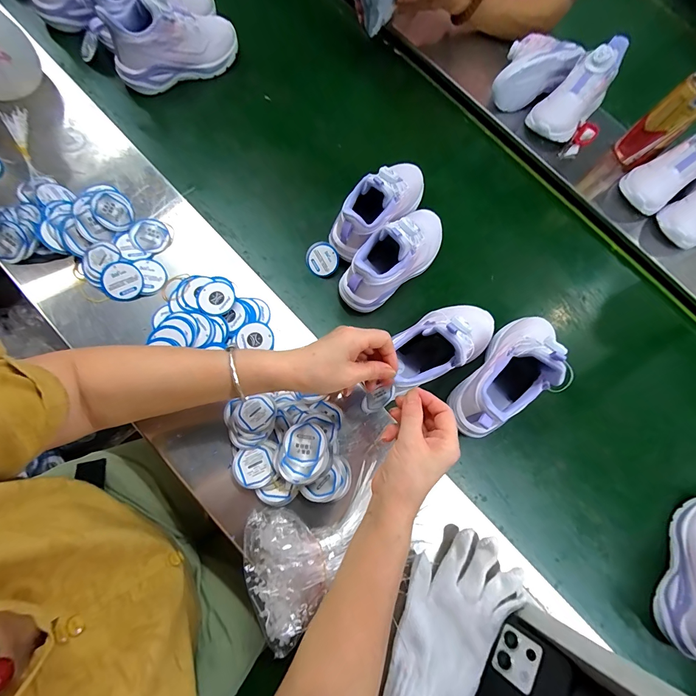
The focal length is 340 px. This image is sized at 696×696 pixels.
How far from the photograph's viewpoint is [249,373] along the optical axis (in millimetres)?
330

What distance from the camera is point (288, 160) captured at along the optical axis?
0.576 metres

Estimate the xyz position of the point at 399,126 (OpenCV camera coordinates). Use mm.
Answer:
(97, -418, 648)

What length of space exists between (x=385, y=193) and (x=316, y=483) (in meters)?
0.390

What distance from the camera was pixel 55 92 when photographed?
49.9cm

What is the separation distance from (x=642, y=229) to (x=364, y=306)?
0.557 m

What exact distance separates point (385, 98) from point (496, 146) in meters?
0.237

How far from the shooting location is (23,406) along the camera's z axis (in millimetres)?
253

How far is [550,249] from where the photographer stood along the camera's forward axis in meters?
0.625

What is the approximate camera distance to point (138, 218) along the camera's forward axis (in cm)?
46.5

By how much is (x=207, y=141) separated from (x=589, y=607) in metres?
0.888

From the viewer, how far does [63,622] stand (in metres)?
0.247

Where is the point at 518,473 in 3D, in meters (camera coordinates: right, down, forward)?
(0.244, 0.179, 0.490)

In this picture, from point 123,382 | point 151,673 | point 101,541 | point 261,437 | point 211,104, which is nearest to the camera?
point 151,673

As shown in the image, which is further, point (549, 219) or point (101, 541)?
point (549, 219)

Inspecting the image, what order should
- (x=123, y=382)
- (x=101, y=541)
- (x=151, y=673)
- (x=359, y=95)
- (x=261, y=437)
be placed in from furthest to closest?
1. (x=359, y=95)
2. (x=261, y=437)
3. (x=123, y=382)
4. (x=101, y=541)
5. (x=151, y=673)

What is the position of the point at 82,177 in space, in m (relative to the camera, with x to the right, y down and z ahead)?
(-0.362, -0.233, 0.468)

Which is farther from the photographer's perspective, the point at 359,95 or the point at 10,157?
the point at 359,95

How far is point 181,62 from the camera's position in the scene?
21.19 inches

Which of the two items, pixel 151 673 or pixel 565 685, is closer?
pixel 151 673

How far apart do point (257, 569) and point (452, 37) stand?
0.979m

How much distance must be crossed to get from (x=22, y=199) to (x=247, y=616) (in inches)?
24.20

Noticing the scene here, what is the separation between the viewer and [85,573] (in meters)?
0.267
